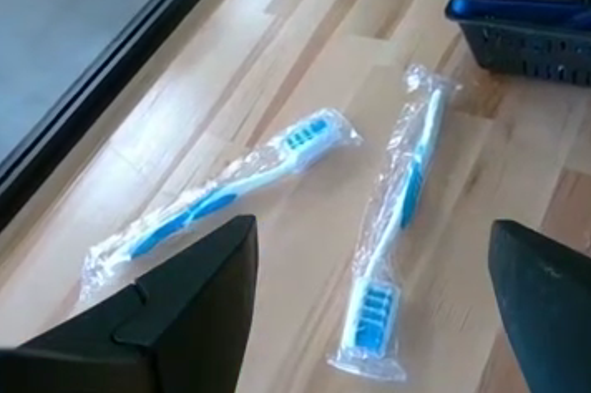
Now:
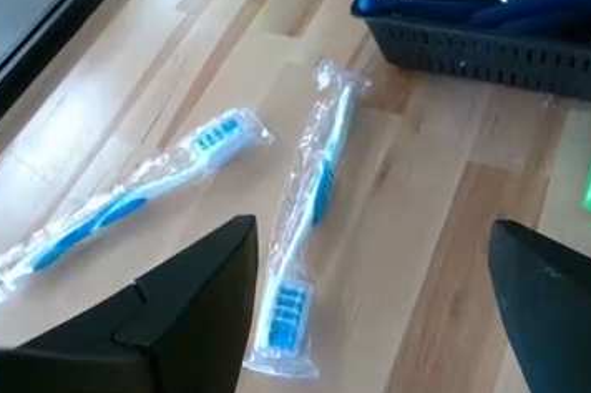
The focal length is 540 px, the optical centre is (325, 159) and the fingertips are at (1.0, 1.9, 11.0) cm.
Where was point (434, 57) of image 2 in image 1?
[529, 61]
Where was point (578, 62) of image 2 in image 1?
out of view
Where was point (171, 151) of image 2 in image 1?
[261, 150]
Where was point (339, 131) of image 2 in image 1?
[429, 134]
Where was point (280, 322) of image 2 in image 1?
[367, 323]
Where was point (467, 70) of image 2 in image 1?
[565, 74]
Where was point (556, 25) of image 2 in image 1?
out of view
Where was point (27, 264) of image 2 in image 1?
[125, 252]
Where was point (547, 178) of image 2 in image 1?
out of view
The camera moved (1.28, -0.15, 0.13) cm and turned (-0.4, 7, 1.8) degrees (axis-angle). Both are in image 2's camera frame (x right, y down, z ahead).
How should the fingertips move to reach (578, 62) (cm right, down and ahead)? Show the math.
Match in image 1: out of view, so can't triangulate
Depth ≈ 27.3 cm
Right of the camera = (x − centre x) × depth ÷ focal length = (578 − 325) × 27.3 ÷ 540 = 12.8 cm
Down from the camera = (y − centre y) × depth ÷ focal length = (62 − 159) × 27.3 ÷ 540 = -4.9 cm
From the fingertips = (right, down, depth) − fingertips = (12.8, -4.9, 27.3) − (1.0, 1.9, 11.0) = (11.8, -6.8, 16.3) cm
Between the fingers? no
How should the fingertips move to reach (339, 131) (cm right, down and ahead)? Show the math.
Match in image 1: (429, 134)
Lens distortion: small
With the camera's turn undone = (429, 134) rotated by (0.4, -7, -1.8) degrees = (361, 128)
Shift in x = 361 − 339 = 22 px
Pixels from centre = 361 − 325 = 36 px
Depth = (focal length × move right − pixels from centre × move ahead) ÷ shift = (540 × 1.28 − 36 × 0.13) ÷ 22 = (691.2 − 4.68) ÷ 22 = 686.52 ÷ 22 = 31.2 cm
Right of the camera = (x − centre x) × depth ÷ focal length = (339 − 325) × 31.2 ÷ 540 = 0.8 cm
Down from the camera = (y − centre y) × depth ÷ focal length = (131 − 159) × 31.2 ÷ 540 = -1.6 cm
From the fingertips = (right, down, depth) − fingertips = (0.8, -1.6, 31.2) − (1.0, 1.9, 11.0) = (-0.2, -3.5, 20.2) cm
Between the fingers? no
